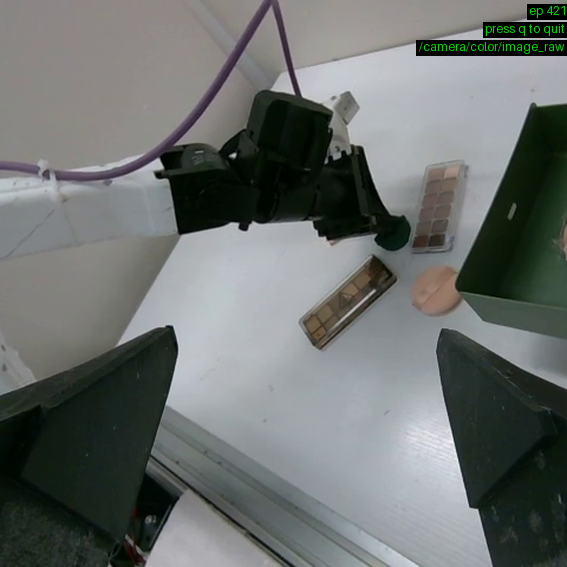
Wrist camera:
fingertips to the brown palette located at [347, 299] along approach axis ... 269 mm
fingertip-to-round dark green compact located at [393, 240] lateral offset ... 91 mm right
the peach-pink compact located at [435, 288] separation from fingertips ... 378 mm
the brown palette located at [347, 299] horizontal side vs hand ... Right
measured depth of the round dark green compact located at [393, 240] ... 571 mm
